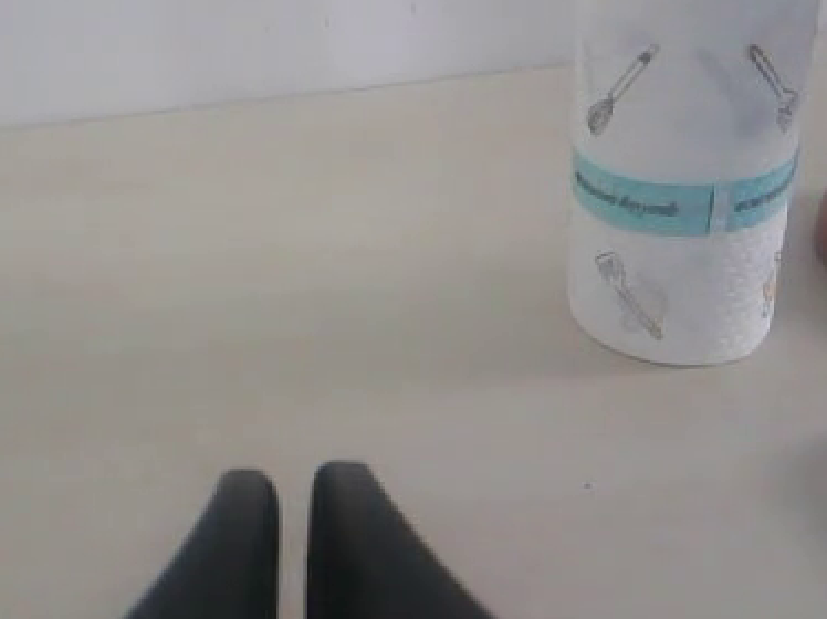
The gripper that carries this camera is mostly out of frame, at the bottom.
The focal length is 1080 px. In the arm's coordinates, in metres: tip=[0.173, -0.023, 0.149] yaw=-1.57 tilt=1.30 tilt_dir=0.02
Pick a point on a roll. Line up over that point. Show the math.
Roll: at (695, 111)
Spot straight below the gripper: below the image
Error right in the image: about 0.128 m
Error up in the image: about 0.257 m
Image right, in the arm's axes = (cos(yaw), sin(yaw)) = (cos(-1.57), sin(-1.57)) = (0.001, -1.000)
Image up, in the arm's axes = (-sin(yaw), cos(yaw)) = (1.000, 0.001)
Move = error right * image right + error up * image up = 0.128 * (0.001, -1.000) + 0.257 * (1.000, 0.001) = (0.257, -0.128) m
Target = tip + move = (0.173, -0.023) + (0.257, -0.128) = (0.430, -0.151) m
Distance to move = sqrt(0.257^2 + (-0.128)^2) = 0.287 m
Lined up before the move (within 0.02 m)? 0.287 >= 0.02, so no
